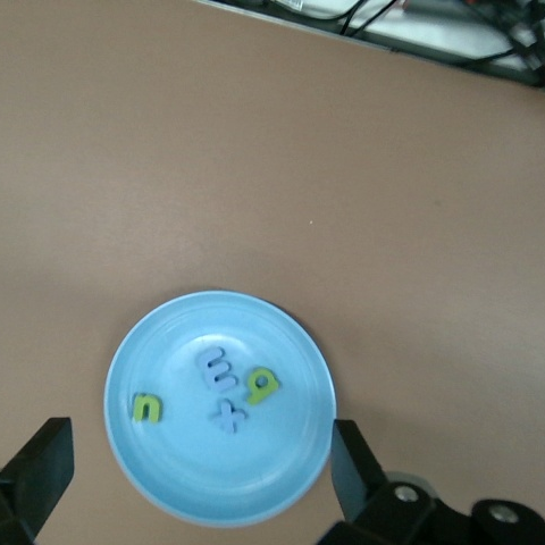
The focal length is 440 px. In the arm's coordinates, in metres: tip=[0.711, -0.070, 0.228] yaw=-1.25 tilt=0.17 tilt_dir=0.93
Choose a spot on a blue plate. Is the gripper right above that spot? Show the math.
Blue plate: pixel (226, 483)
Going straight down, the gripper lands at: (244, 360)
Error right in the picture ~ -0.018 m
Error up in the picture ~ -0.109 m
Picture right, in the arm's axes = (cos(yaw), sin(yaw)) = (cos(-1.25), sin(-1.25)) = (0.315, -0.949)
Picture up, in the arm's axes = (-sin(yaw), cos(yaw)) = (0.949, 0.315)
Move = error right * picture right + error up * picture up = -0.018 * (0.315, -0.949) + (-0.109) * (0.949, 0.315) = (-0.109, -0.017) m
Goal = tip + move = (0.711, -0.070) + (-0.109, -0.017) = (0.602, -0.087) m
Distance to move = sqrt((-0.109)**2 + (-0.017)**2) = 0.110 m
Lined up (within 0.02 m)? 0.110 >= 0.02, so no
